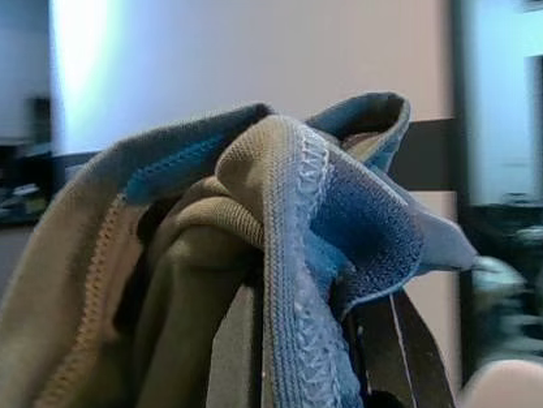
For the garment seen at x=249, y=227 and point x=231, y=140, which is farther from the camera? point x=231, y=140
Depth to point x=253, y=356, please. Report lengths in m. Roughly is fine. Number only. 0.07
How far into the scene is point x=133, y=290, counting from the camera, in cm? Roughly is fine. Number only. 11
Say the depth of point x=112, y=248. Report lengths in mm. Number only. 105
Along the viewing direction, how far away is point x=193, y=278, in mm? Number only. 97
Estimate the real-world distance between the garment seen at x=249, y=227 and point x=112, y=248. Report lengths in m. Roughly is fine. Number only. 0.03
